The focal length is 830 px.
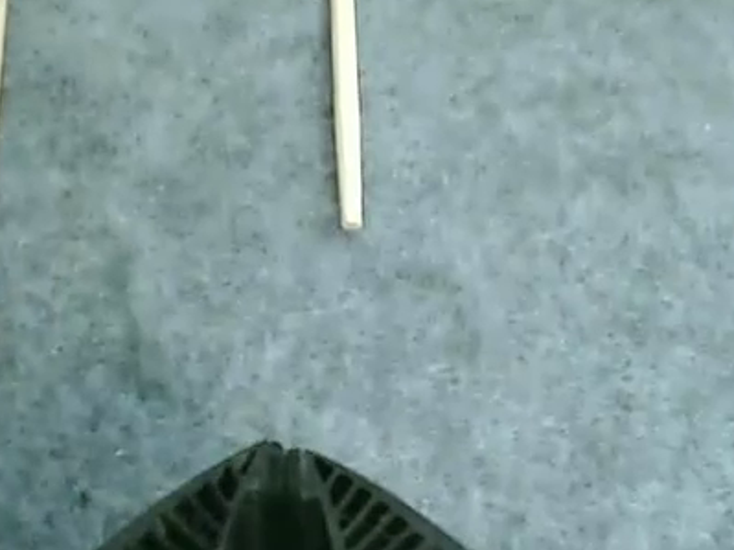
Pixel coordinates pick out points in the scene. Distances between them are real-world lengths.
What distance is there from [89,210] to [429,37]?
0.328ft

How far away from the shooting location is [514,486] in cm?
18.0

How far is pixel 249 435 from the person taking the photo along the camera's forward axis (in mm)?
176

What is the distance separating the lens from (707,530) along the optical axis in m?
0.183

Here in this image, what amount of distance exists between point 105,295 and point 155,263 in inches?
0.51

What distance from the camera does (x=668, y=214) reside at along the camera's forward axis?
21.4 centimetres

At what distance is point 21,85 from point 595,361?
6.00 inches

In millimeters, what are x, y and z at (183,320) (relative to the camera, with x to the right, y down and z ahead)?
(-41, 10, 185)

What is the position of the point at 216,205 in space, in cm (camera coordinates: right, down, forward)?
(-3.6, -1.7, 19.7)

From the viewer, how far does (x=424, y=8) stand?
0.228 metres

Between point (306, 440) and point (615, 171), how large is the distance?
0.107m

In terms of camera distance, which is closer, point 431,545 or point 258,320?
point 431,545

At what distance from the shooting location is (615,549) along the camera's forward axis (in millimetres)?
178

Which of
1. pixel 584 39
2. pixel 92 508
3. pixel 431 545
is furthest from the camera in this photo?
pixel 584 39

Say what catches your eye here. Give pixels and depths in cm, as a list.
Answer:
- grey carpet (620,227): 21.1 cm
- lone chopstick (343,41): 21.7 cm

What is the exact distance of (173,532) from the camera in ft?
0.346

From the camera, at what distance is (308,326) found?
0.187 m
